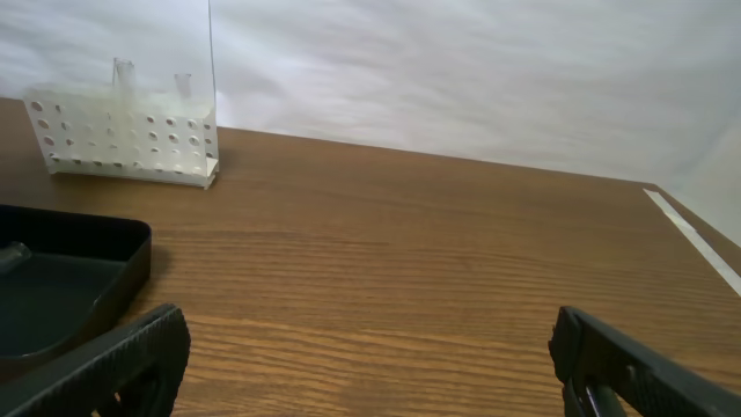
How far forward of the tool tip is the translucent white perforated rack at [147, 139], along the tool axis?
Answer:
0.309m ahead.
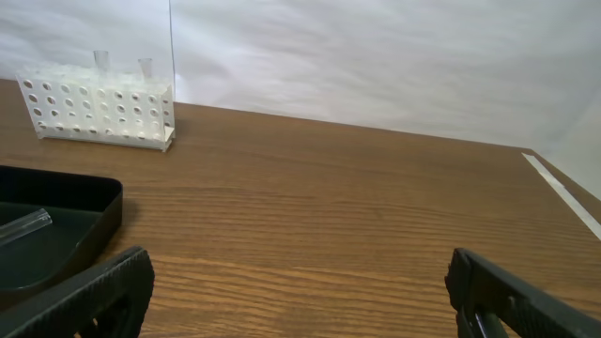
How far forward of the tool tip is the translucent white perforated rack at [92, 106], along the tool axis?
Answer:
0.305m ahead.
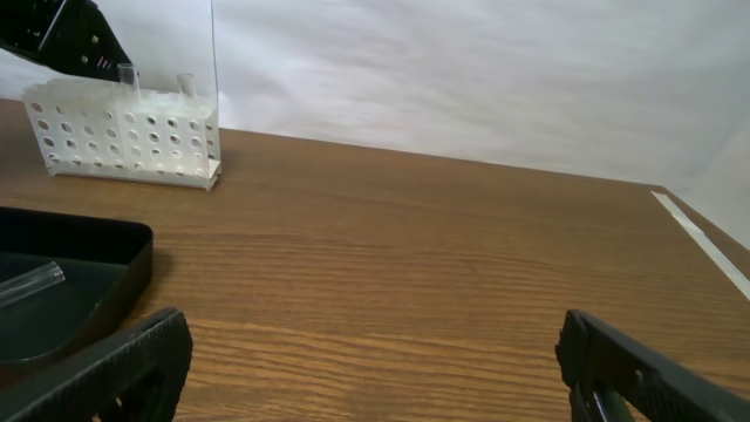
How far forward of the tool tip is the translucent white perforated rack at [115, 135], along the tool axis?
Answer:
0.304m ahead.
